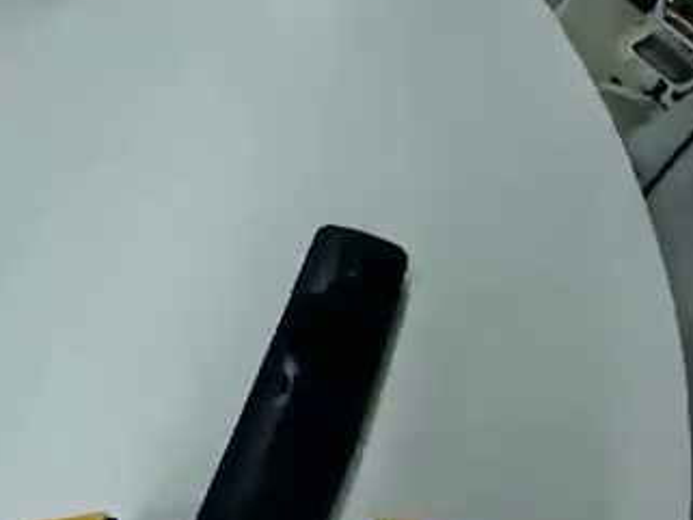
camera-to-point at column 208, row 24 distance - 27.3 centimeters
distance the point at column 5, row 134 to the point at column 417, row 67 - 25.5 centimeters
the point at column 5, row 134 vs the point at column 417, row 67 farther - the point at column 417, row 67
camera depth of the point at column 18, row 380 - 13.5 centimeters
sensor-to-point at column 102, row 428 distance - 13.4 centimeters
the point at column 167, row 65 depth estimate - 24.2 centimeters
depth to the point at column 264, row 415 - 13.7 centimeters
